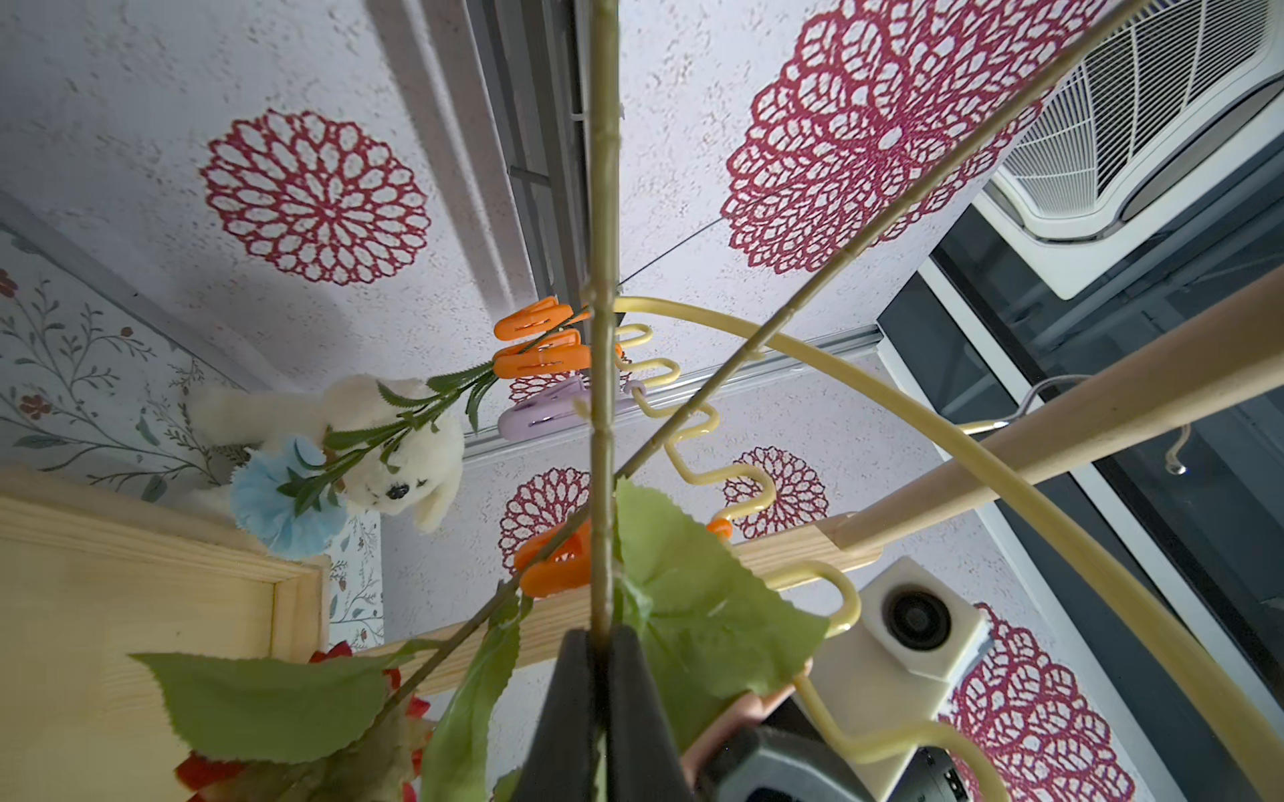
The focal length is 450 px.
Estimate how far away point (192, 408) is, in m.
0.393
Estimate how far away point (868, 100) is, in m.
0.452
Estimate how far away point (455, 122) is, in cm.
37.3
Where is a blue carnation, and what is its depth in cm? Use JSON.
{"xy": [296, 539], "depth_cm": 35.2}
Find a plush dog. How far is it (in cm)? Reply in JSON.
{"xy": [234, 416], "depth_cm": 41.0}
